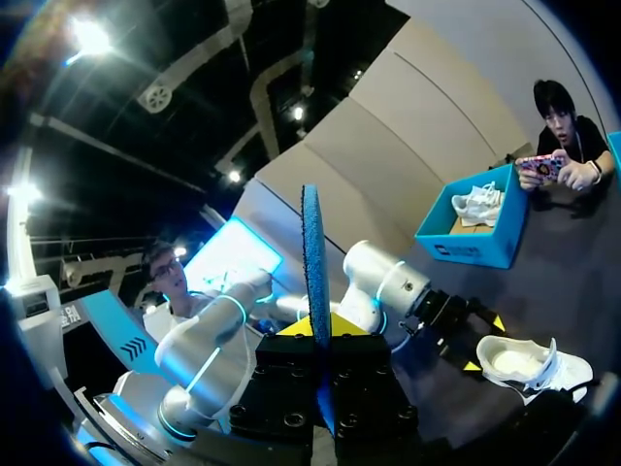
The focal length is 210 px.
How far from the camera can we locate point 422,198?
214.7 centimetres

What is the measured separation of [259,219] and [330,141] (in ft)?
3.77

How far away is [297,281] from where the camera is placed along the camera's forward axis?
200.8cm

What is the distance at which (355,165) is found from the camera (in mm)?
2119

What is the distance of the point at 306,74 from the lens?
13.229ft

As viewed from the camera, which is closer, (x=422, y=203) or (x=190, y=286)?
(x=190, y=286)

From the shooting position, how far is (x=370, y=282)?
0.40m

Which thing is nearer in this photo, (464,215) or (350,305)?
(350,305)

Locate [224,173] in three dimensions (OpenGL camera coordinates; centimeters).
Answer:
(-281.2, 184.7, -507.2)

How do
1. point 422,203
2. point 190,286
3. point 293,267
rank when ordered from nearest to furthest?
point 190,286 → point 293,267 → point 422,203

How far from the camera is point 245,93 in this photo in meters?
3.48

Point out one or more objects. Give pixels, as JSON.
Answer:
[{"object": "shoe", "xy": [530, 365]}, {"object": "insole", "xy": [312, 253]}]

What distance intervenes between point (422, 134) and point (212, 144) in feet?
14.84

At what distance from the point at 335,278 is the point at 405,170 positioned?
4.681ft

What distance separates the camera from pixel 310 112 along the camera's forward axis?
16.607 ft

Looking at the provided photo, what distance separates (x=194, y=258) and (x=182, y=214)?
14.058ft

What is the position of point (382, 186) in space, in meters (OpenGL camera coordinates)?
(0.644, 0.572, -2.143)

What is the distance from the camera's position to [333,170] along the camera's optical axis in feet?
6.94
